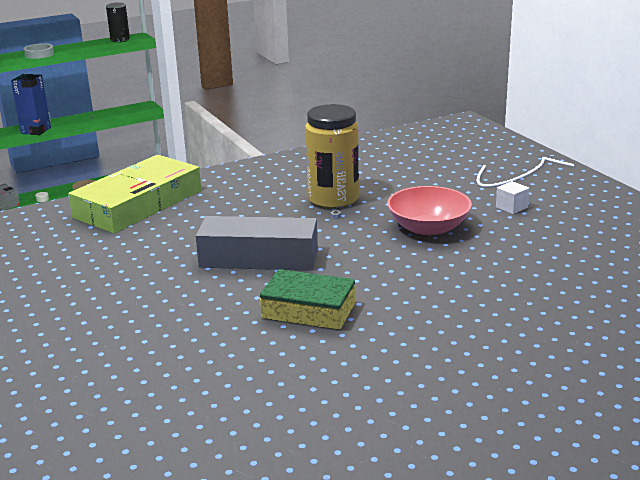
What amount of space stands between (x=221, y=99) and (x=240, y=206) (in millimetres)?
2942

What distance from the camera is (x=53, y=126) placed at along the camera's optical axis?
317.2cm

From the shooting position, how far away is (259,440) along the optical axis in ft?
2.89

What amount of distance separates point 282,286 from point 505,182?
1.549ft

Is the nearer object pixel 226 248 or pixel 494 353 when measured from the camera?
pixel 494 353

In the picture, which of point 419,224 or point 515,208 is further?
point 515,208

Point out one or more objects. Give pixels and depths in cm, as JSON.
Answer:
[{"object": "jar", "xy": [332, 156], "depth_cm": 129.2}, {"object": "bowl", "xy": [429, 209], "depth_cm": 130.1}]

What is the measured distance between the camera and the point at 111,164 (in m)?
3.56

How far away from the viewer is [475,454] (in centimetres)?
85.4

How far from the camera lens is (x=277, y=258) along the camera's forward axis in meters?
1.17

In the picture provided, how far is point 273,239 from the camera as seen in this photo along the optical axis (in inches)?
45.63

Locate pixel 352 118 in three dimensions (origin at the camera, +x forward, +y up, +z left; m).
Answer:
(1.286, 0.167, -0.045)

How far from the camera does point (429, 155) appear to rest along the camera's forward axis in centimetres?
150.4

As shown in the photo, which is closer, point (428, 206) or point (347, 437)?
point (347, 437)

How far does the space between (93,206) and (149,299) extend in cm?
23.1

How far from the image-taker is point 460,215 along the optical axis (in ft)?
4.00

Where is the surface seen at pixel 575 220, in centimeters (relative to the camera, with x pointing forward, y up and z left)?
(127.8, 2.7, -35.0)

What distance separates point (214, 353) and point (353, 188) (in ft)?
1.33
